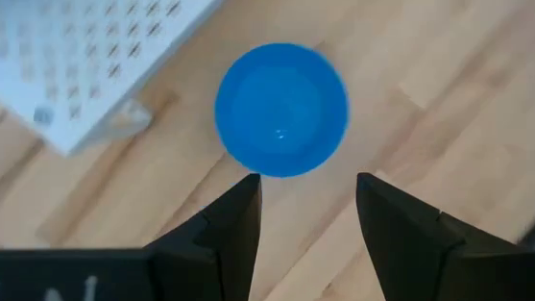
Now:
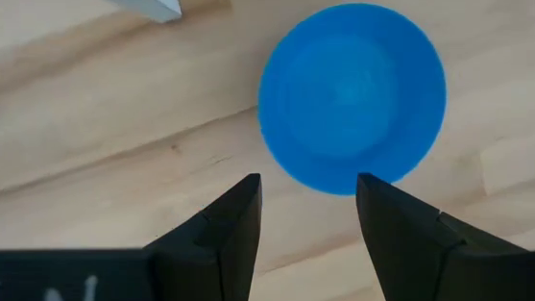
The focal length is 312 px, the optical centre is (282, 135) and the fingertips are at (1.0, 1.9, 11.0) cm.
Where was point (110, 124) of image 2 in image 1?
[145, 211]
